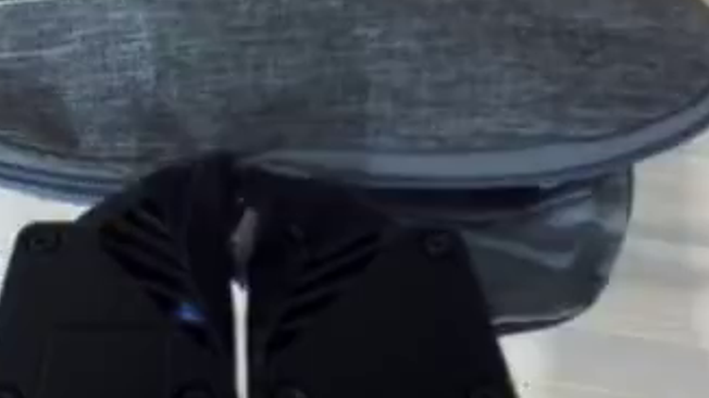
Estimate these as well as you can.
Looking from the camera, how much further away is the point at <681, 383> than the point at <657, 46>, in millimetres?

173 mm.

